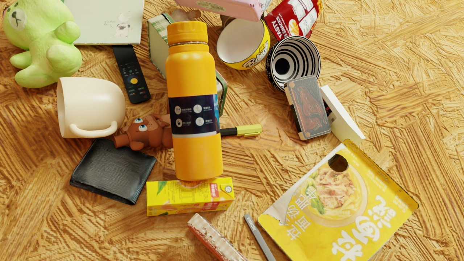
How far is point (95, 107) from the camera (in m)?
0.501
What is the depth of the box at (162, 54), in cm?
63.0
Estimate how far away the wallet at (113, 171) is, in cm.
54.5
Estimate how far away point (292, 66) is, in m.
0.681
